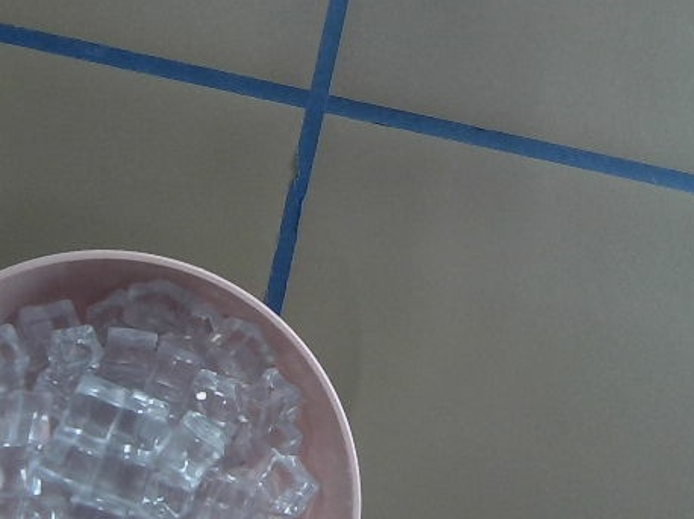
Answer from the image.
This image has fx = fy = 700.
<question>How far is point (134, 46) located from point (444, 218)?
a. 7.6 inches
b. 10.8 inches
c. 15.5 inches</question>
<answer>a</answer>
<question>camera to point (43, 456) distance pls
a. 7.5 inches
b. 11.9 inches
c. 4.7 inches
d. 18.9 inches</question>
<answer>b</answer>
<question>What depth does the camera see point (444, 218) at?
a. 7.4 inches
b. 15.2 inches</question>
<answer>b</answer>
